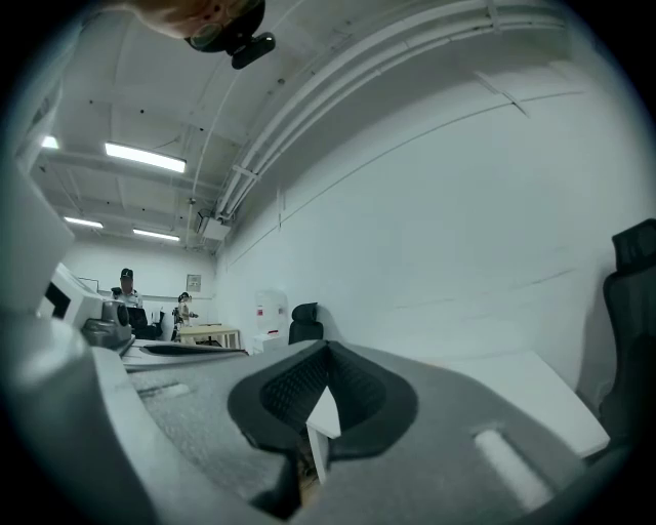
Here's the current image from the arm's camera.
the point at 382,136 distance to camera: 102.2 cm.
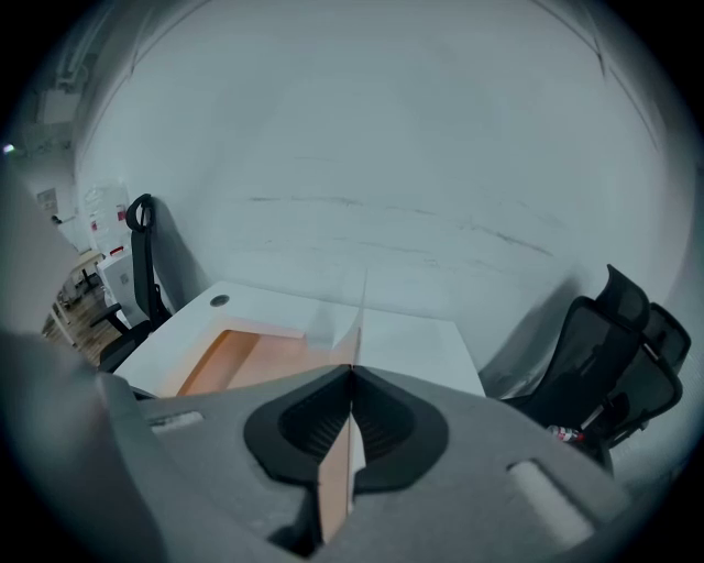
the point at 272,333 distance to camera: 32.1 cm.
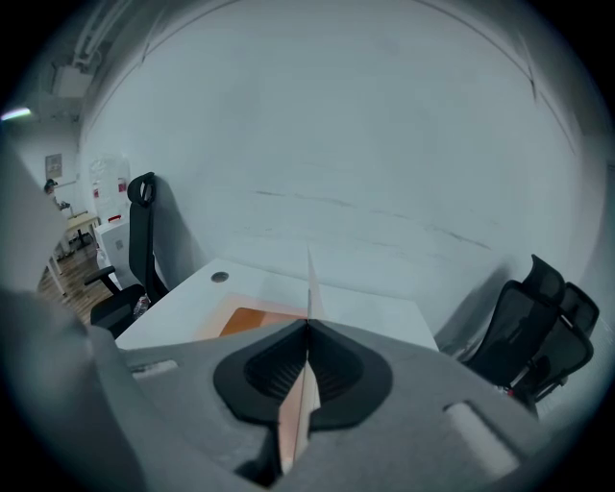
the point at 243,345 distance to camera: 6.5 cm.
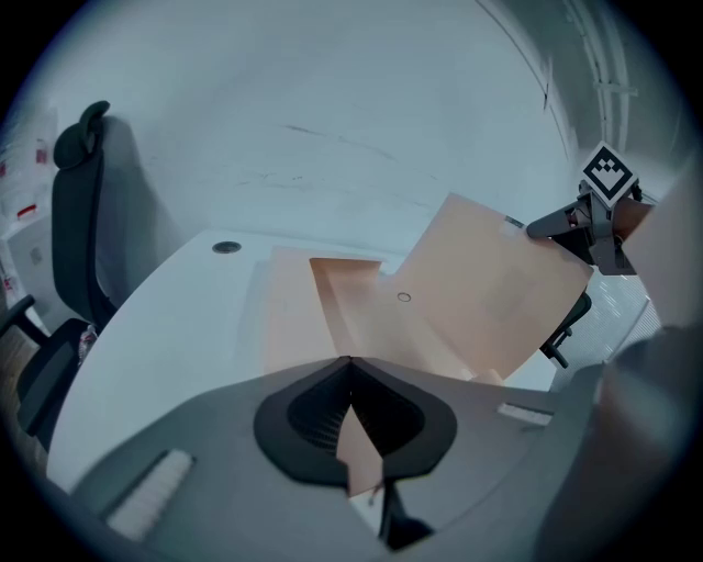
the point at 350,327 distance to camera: 24.8 cm.
